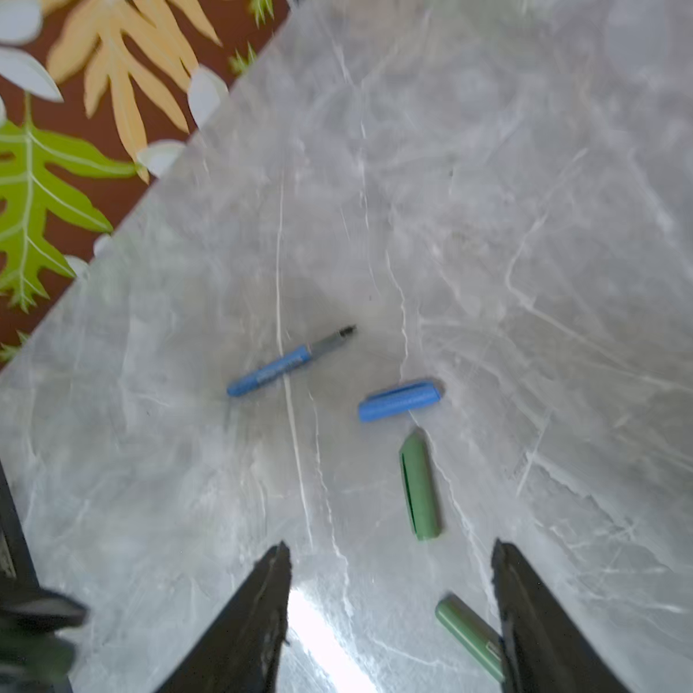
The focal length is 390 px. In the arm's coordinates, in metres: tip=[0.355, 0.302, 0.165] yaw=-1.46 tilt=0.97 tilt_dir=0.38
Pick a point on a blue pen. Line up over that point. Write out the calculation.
Blue pen: pixel (276, 368)
Where the gripper would land: (479, 555)
Gap right in the picture ≈ -0.146 m
Gap up in the picture ≈ 0.126 m
Picture right, in the arm's axes = (cos(yaw), sin(yaw)) = (cos(-1.46), sin(-1.46)) = (0.111, -0.994)
Picture up, in the arm's axes = (-sin(yaw), cos(yaw)) = (0.994, 0.111)
Move = gap right × picture right + gap up × picture up = -0.146 × (0.111, -0.994) + 0.126 × (0.994, 0.111) = (0.109, 0.159) m
Goal = tip + move = (0.355, 0.302) + (0.109, 0.159) = (0.464, 0.461) m
Length of the move = √(0.109² + 0.159²) = 0.193 m
Lined up to begin with (within 0.02 m)? 0.193 ≥ 0.02, so no
